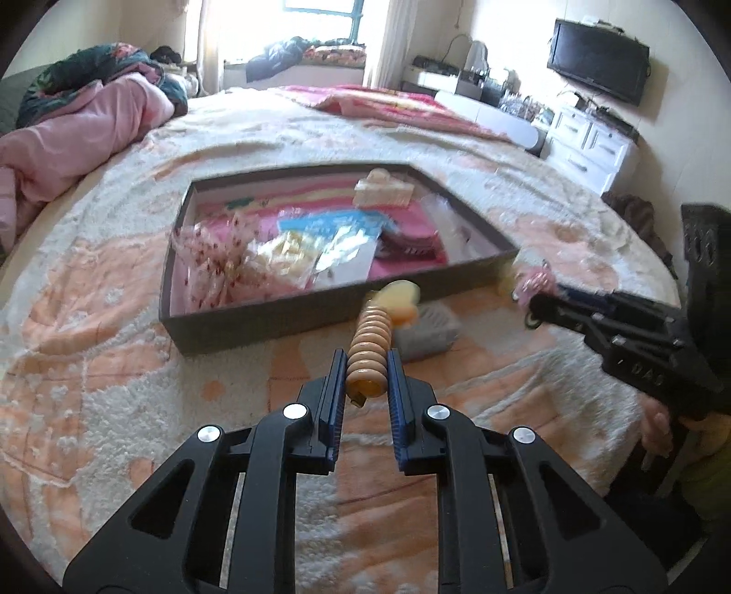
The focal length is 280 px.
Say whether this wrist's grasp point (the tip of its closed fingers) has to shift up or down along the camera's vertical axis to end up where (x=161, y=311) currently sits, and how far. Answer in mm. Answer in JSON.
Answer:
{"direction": "up", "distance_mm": 23}

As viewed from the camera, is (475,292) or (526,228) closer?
(475,292)

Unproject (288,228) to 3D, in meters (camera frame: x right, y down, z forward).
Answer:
(-0.077, -0.063, 0.273)

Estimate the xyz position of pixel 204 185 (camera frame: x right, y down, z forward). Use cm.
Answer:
(-19.2, -12.7, 28.3)

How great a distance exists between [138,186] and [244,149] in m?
0.211

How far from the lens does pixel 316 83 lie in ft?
7.030

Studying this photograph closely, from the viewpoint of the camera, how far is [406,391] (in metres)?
0.090

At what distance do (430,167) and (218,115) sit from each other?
0.735m

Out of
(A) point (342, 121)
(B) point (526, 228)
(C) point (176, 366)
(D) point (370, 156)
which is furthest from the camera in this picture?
(A) point (342, 121)

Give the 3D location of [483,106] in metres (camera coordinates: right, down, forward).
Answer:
(0.885, -1.372, 1.631)

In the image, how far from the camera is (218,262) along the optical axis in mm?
194

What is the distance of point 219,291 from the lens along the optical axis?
6.95 inches

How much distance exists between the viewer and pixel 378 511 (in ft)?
0.365

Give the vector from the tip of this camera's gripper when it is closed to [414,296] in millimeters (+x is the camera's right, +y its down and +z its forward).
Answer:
(29, -32, 30)

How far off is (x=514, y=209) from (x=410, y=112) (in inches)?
25.80

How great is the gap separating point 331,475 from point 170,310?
139 mm

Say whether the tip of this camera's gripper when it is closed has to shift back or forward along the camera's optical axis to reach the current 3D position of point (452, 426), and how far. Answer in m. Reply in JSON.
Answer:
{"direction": "back", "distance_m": 0.059}

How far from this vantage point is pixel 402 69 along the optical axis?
87.93 inches

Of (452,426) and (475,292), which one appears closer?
(452,426)

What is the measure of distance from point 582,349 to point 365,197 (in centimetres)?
28.5

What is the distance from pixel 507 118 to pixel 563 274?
72.39 inches

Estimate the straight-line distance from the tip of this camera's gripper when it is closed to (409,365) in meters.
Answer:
0.060

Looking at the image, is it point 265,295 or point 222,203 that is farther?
point 222,203

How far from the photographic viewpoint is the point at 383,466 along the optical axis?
0.423ft

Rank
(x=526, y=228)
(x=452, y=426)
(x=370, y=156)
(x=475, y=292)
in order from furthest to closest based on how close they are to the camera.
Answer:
1. (x=370, y=156)
2. (x=526, y=228)
3. (x=475, y=292)
4. (x=452, y=426)

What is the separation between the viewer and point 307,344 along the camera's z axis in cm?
18.2

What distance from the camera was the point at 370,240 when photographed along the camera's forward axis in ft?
0.807
